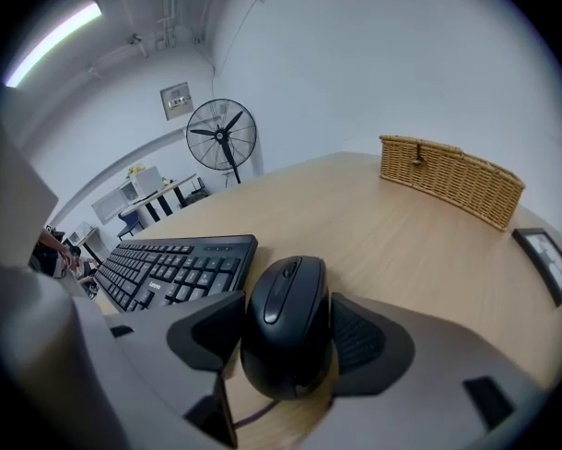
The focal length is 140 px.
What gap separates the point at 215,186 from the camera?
2330mm

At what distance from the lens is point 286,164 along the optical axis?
3.712 ft

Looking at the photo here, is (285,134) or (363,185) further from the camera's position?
(285,134)

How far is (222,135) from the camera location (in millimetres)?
1215

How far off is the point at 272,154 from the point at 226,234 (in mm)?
1252

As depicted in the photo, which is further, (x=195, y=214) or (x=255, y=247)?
(x=195, y=214)

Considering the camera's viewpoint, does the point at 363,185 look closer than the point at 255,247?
No

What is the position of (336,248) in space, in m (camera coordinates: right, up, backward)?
(0.064, -0.027, -0.153)

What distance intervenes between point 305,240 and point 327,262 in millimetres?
44

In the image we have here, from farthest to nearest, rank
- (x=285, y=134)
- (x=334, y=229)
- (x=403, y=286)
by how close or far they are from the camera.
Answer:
(x=285, y=134)
(x=334, y=229)
(x=403, y=286)

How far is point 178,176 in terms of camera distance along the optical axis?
2010mm

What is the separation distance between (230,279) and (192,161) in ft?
8.69

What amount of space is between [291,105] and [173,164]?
7.250 feet

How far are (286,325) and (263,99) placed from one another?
1.41 meters

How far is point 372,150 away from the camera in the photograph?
1.636 ft

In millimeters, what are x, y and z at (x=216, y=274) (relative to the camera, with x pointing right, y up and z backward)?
(-63, -47, -123)

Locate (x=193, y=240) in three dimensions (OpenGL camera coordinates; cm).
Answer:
(-12.1, -2.1, -17.5)

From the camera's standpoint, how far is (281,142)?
1.04 metres

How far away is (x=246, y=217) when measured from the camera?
0.26 meters

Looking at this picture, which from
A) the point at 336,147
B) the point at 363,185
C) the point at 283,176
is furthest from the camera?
the point at 336,147

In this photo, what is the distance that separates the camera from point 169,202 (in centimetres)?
206.3

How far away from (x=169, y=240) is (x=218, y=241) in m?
0.11

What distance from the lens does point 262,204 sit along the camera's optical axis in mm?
287
